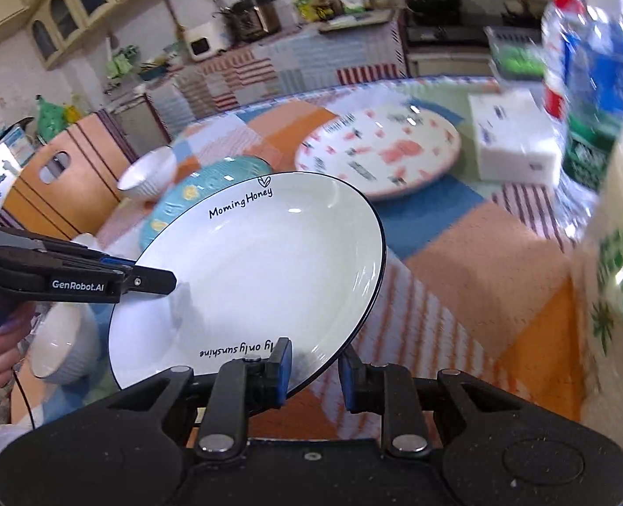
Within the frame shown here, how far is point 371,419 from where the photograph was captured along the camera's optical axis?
0.199m

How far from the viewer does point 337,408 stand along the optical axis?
0.212 metres

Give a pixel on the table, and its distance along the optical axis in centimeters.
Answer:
(470,251), 26.4 centimeters

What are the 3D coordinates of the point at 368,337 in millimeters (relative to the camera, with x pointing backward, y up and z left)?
(-244, -65, -44)

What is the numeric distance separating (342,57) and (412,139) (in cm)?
100.9

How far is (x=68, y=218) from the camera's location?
2.075 ft

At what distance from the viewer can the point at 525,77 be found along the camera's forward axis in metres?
0.336

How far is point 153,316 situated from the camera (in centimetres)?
20.1

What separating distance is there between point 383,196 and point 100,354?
1.217 feet

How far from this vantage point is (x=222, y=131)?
63.7 cm

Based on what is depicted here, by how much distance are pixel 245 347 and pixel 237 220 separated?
0.339ft

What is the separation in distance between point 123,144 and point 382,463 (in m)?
0.917

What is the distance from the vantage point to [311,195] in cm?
21.5

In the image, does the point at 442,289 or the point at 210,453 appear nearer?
the point at 210,453

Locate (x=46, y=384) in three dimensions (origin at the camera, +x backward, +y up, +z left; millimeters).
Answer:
(-316, -176, 374)

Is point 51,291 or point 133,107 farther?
point 133,107

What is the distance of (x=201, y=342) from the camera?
18.4 centimetres

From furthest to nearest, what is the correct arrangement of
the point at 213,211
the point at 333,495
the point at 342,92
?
the point at 342,92 → the point at 213,211 → the point at 333,495
